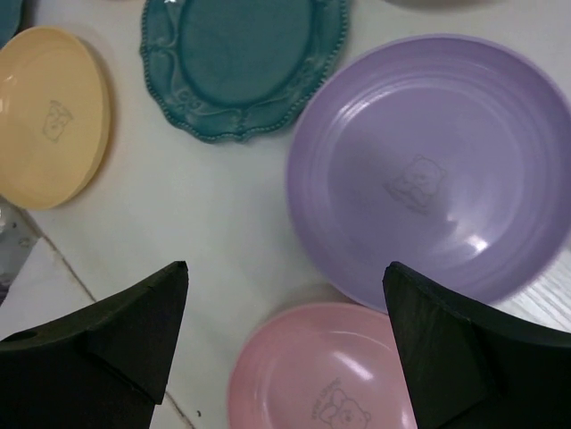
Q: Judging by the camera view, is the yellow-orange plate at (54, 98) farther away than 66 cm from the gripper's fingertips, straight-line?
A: no
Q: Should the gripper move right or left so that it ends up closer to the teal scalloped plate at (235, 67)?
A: left
